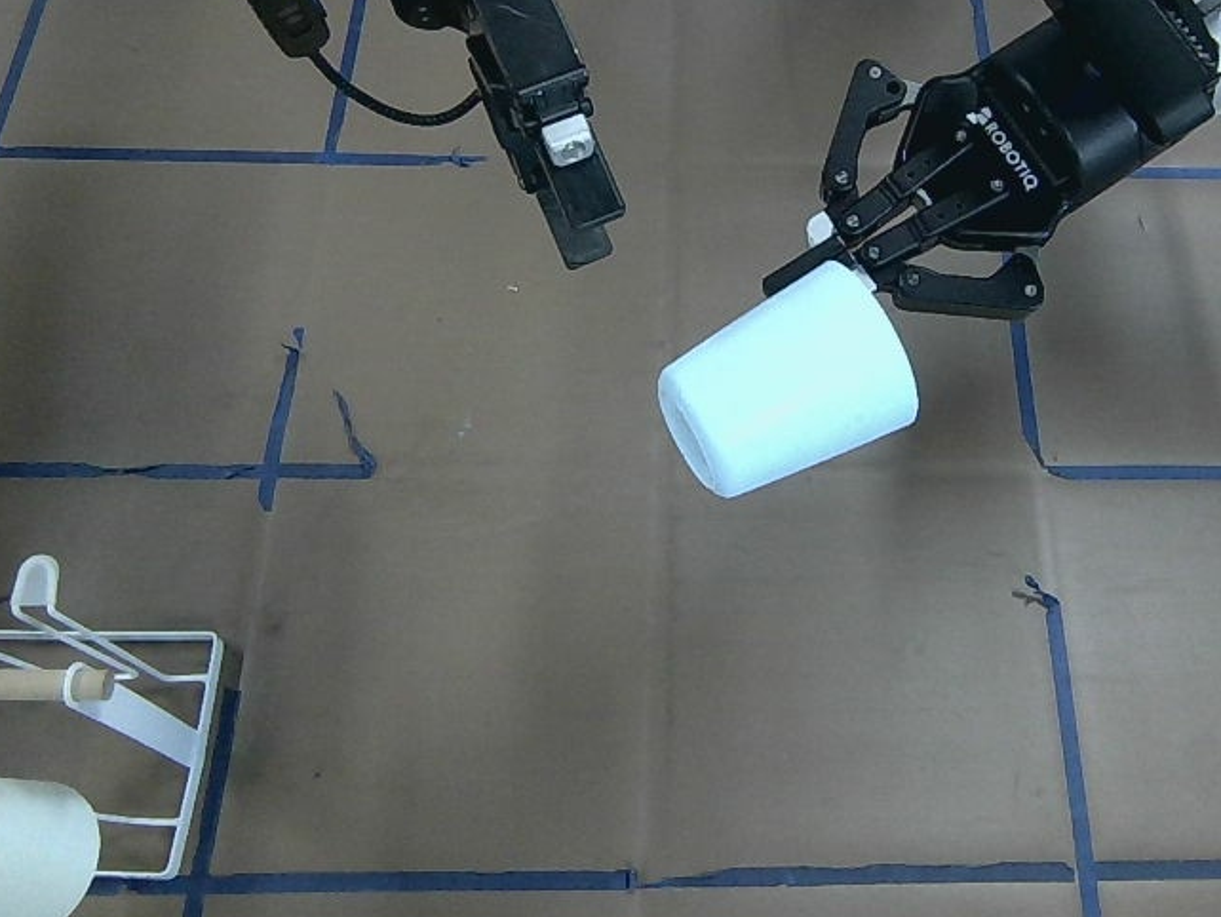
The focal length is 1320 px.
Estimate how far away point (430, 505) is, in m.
0.83
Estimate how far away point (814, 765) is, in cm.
76.8
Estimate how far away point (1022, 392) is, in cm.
89.4
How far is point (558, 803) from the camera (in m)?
0.75
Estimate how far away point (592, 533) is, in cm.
82.9
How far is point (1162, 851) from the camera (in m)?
0.75
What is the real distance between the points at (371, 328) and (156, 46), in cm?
30.1
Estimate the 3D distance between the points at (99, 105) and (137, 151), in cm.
6.0
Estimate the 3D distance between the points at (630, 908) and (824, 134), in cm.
53.9
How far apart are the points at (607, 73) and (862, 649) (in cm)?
46.7
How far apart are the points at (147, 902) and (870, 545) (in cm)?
44.9
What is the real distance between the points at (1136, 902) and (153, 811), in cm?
55.0
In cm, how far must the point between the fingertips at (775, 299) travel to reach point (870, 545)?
33.5
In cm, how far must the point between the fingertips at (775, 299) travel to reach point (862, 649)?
33.8
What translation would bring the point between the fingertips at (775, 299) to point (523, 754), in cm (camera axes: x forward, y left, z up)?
22.0, 14.5, -26.7
